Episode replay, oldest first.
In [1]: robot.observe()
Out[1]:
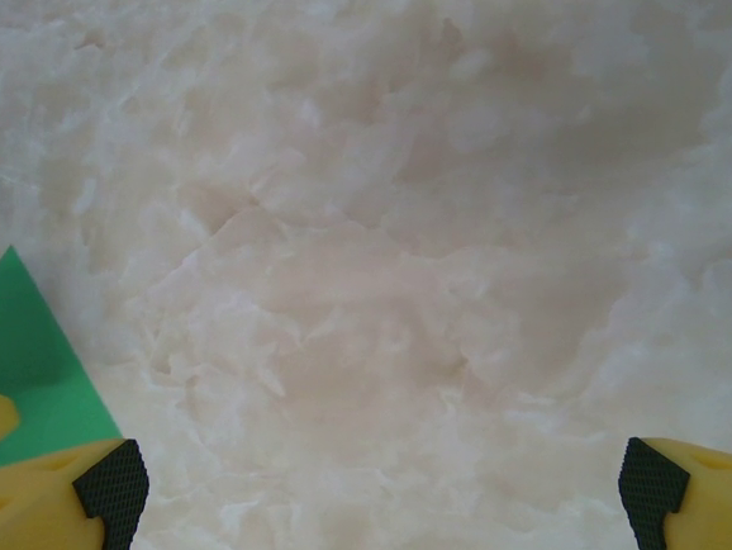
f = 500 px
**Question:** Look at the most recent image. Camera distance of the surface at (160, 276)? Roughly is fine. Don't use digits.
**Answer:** twenty-seven centimetres

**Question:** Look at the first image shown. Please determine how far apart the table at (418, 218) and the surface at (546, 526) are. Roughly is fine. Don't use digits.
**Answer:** thirteen centimetres

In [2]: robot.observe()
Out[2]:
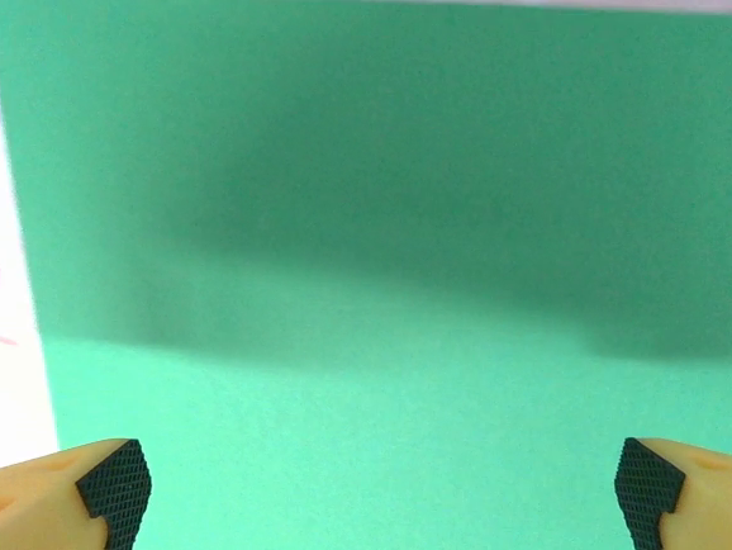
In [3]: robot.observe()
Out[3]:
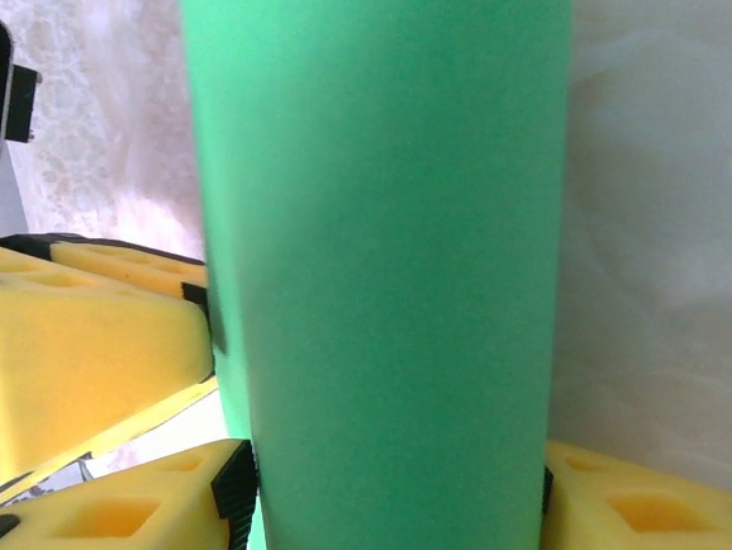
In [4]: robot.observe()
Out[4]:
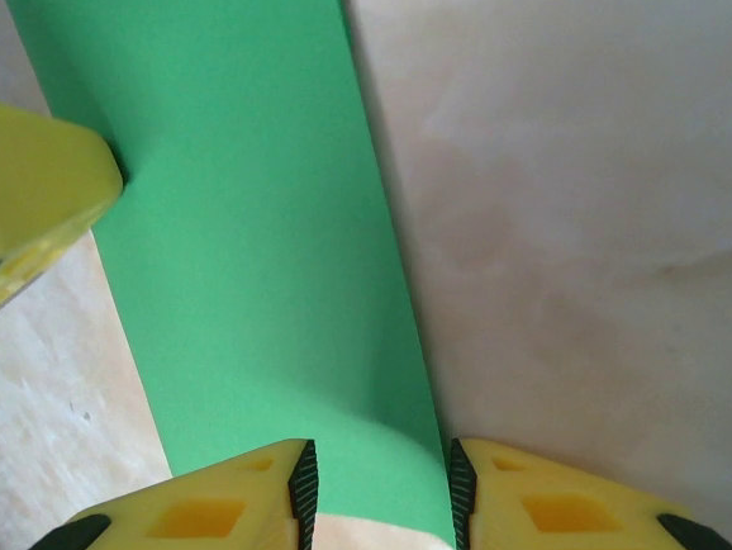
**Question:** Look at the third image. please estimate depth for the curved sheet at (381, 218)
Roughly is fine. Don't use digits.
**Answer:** five centimetres

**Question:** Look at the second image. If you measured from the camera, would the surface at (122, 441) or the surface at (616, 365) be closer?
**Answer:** the surface at (122, 441)

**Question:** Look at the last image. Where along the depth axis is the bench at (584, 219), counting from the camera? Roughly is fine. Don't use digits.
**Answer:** seven centimetres

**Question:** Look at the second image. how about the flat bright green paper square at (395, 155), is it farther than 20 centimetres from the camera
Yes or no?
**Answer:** no

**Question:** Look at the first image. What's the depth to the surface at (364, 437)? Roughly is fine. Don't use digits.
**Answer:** twenty-one centimetres

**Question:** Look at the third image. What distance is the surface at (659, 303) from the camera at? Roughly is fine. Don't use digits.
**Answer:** eight centimetres

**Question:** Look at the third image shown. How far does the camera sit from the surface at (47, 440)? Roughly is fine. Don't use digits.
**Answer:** nine centimetres

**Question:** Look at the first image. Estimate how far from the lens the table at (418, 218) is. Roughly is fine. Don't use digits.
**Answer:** twenty-two centimetres

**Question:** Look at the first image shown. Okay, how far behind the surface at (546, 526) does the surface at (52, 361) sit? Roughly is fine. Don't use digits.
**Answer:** twelve centimetres

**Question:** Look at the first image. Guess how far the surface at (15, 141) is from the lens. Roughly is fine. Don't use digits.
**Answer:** thirty-four centimetres

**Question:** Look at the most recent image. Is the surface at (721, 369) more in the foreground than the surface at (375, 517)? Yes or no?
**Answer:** yes

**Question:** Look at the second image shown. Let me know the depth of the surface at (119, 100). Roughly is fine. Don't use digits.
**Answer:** ten centimetres

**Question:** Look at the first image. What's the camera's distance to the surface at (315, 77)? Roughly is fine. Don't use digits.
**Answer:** twenty-five centimetres

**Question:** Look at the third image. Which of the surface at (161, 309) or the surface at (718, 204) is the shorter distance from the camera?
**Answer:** the surface at (718, 204)

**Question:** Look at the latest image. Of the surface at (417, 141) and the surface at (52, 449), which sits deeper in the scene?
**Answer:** the surface at (52, 449)

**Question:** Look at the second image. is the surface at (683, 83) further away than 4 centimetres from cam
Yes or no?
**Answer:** yes

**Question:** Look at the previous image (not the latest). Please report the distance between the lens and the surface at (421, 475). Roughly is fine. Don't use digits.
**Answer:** six centimetres

